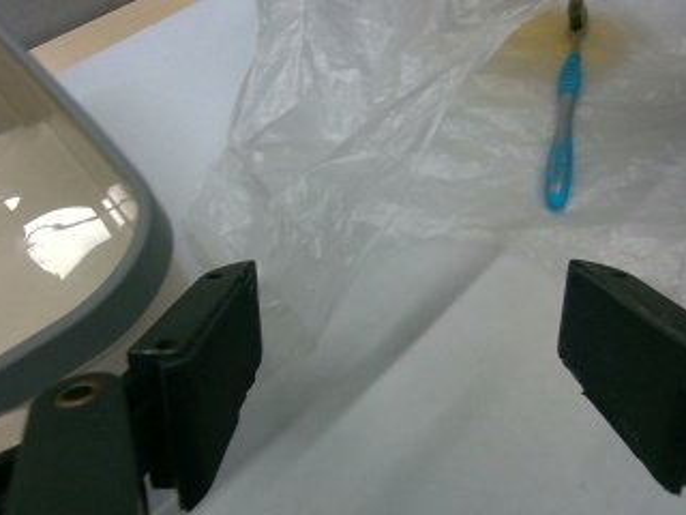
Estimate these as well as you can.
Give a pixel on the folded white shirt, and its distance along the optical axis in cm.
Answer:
No folded white shirt in view.
Estimate the camera's range to the toothbrush. (in cm) Digits only.
Answer:
25.1
From where this photo was taken, how far away is the point at (239, 63), in cm? Digits only.
Answer:
33.1
